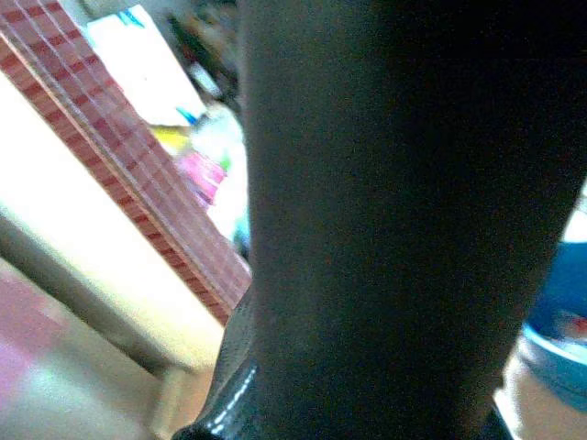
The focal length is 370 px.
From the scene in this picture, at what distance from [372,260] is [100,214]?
0.87 meters

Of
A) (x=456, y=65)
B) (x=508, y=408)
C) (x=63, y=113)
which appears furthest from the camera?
(x=508, y=408)

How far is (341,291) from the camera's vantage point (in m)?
0.06

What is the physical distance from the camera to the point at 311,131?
55mm

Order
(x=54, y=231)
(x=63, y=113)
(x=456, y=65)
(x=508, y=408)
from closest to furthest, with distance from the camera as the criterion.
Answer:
(x=456, y=65)
(x=63, y=113)
(x=508, y=408)
(x=54, y=231)

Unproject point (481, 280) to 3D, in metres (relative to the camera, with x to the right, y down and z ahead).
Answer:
(0.031, 0.011, 0.060)

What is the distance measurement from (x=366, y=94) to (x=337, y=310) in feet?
0.12

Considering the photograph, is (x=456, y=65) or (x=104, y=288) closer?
(x=456, y=65)

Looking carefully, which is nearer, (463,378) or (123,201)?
(463,378)

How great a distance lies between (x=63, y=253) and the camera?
3.075 feet

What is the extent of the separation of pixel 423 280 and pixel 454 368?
0.069ft

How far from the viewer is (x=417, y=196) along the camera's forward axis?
0.06 meters

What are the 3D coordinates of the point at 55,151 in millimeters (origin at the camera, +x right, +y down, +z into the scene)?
(-460, -121, 721)

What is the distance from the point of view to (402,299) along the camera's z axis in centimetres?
6.3

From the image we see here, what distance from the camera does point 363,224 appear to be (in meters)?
0.06

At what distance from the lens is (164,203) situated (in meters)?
0.81

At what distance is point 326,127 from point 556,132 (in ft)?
0.11

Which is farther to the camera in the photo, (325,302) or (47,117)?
(47,117)

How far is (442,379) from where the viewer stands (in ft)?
0.23

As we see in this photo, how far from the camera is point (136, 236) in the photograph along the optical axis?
0.84 meters

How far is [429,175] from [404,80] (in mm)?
14

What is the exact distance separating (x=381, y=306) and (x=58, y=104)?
747 millimetres

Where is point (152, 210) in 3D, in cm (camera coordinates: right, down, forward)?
(-29.2, -0.7, 77.7)
